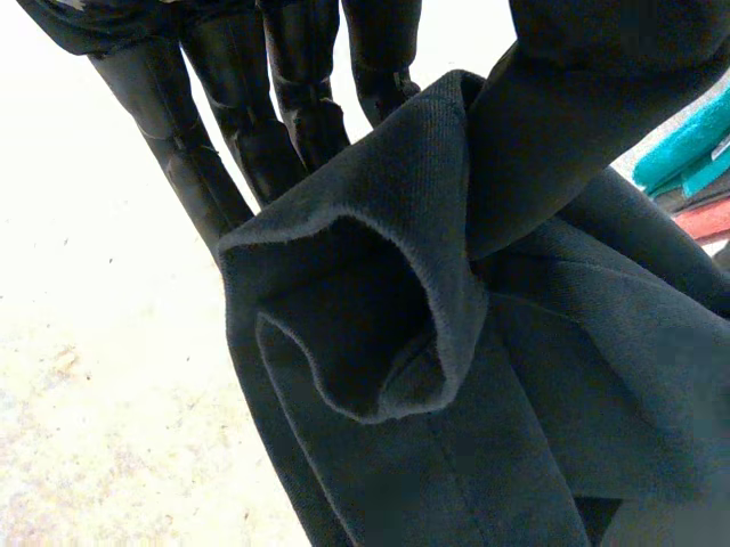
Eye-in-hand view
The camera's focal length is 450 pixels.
1. From where this photo was taken, how far away is the spot at column 84, row 140, in centimeters? Return JSON.
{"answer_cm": 63}
2. Depth of the spot at column 33, row 137 from the viewer, in centimeters? Return JSON.
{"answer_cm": 61}
3. If I drew a straight line from the spot at column 201, row 350 to the spot at column 33, row 137, how long would it be, in centimeters? Return JSON.
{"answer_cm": 37}
4. Please determine how far apart the spot at column 55, row 316 and the spot at column 84, row 140 are. (in centimeters) Return JSON.
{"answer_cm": 25}
5. The spot at column 56, row 68: more than 29 cm from the lens or not? Return JSON.
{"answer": true}
6. Determine whether the spot at column 55, row 316 is located at a distance greater than 40 cm from the camera. Return JSON.
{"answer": true}
7. Estimate the true distance between the spot at column 142, row 424 and the spot at column 128, row 197. (in centimeters) Return JSON.
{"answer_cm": 31}
8. depth of the spot at column 128, row 197
(in centimeters) Return JSON.
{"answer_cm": 63}
